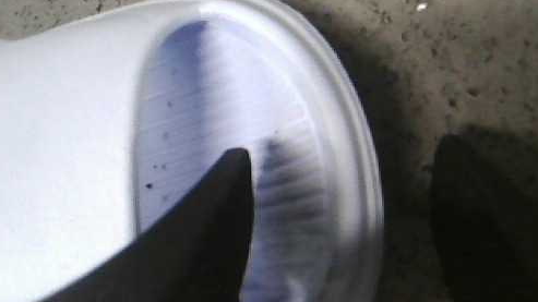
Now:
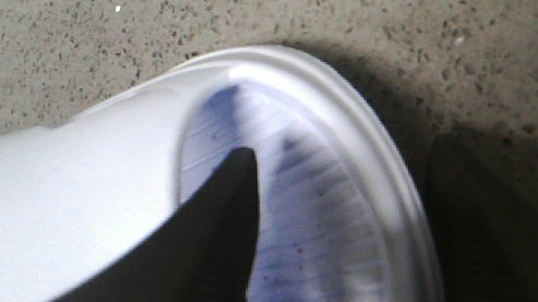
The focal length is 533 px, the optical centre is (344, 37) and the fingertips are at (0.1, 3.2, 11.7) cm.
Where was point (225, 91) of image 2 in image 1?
[193, 25]
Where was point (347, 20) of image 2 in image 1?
out of view
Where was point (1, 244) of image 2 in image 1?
out of view
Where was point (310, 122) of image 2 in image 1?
[277, 64]
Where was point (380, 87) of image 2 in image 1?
[342, 43]
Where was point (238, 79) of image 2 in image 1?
[209, 13]
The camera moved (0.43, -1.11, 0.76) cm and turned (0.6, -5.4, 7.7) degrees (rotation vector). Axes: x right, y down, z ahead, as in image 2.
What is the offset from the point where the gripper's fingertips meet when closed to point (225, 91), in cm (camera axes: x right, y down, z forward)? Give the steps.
Match in image 1: (193, 25)
Lens distortion: small
With the camera's turn undone = (193, 25) rotated by (-0.6, 5.4, -7.7) degrees = (246, 47)
Shift in y = 47 - 91 = -44 px
Pixels from centre = 47 - 37 = 10 px
Depth = (focal length * move down - pixels from centre * move ahead) / shift = (533 * (-1.11) - 10 * 0.76) / (-44) = (-591.63 - 7.6) / (-44) = -599.23 / (-44) = 13.6 cm
Right of the camera = (x - centre x) * depth / focal length = (225 - 344) * 13.6 / 533 = -3.0 cm
Down from the camera = (y - centre y) * depth / focal length = (91 - 37) * 13.6 / 533 = 1.4 cm
Offset = (right, down, depth) - fingertips = (-3.0, 1.4, 13.6) - (0.1, 3.2, 11.7) = (-3.1, -1.8, 1.9) cm
Between the fingers? no
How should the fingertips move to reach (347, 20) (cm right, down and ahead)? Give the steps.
Match in image 1: out of view, so can't triangulate
Depth by eye ≈ 15.1 cm
Right of the camera = (x - centre x) * depth / focal length = (347 - 344) * 15.1 / 533 = 0.1 cm
Down from the camera = (y - centre y) * depth / focal length = (20 - 37) * 15.1 / 533 = -0.5 cm
Offset = (right, down, depth) - fingertips = (0.1, -0.5, 15.1) - (0.1, 3.2, 11.7) = (0.0, -3.7, 3.4) cm
Between the fingers? no
